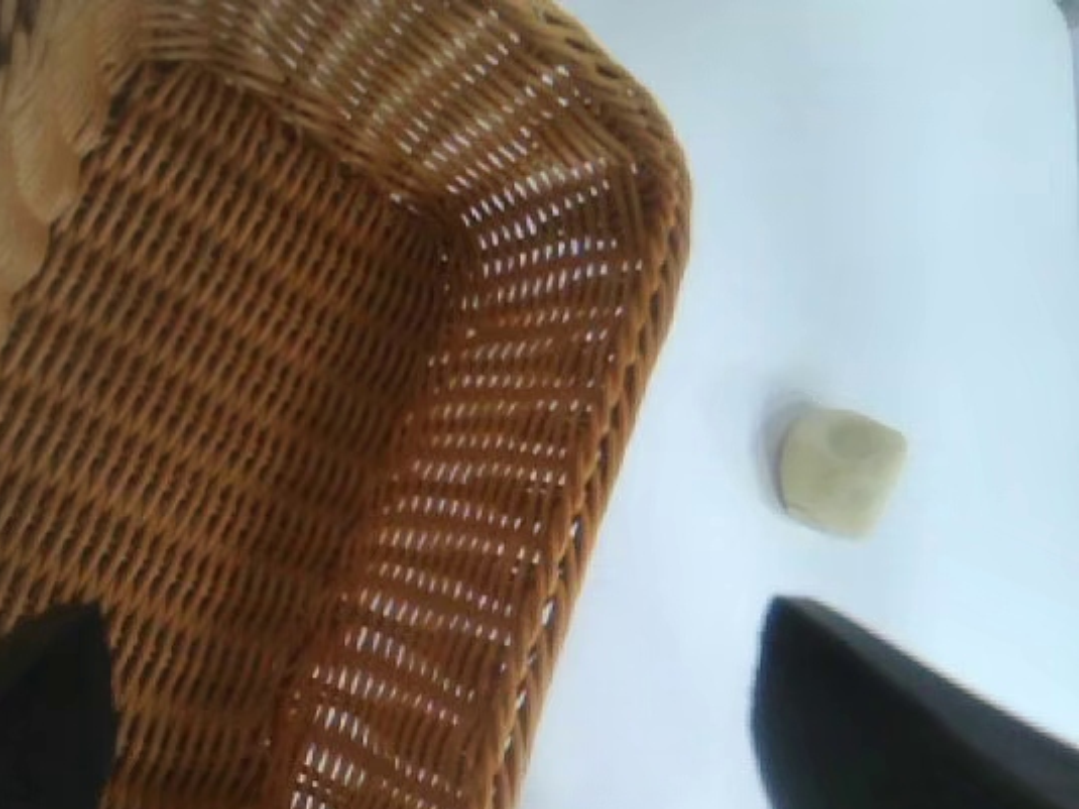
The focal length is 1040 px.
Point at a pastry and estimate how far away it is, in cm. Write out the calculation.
Pixel: (837, 471)
Edges: (809, 525), (863, 417)
Apparent size = √((863 − 809)² + (525 − 417)²) = 121 px
Actual size ≈ 5.8 cm
Depth = focal length × actual size ÷ apparent size = 1040 × 5.8 ÷ 121 = 49.9 cm
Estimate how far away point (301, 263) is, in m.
0.325
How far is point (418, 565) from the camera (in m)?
0.315
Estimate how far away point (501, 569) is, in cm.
29.2
